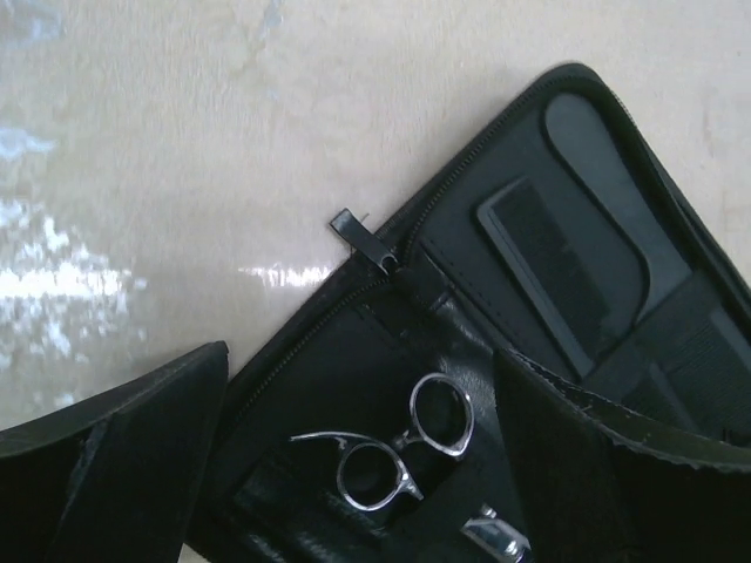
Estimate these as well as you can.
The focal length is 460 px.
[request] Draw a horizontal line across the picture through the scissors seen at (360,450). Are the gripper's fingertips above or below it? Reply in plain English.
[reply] In the picture, the gripper's fingertips are above the scissors seen at (360,450).
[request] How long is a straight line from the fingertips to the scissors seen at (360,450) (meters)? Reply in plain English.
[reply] Distance from the claw tips to the scissors seen at (360,450) is estimated at 0.034 m.
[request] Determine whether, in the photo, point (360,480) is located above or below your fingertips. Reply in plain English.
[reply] In the photo, point (360,480) is below the fingertips.
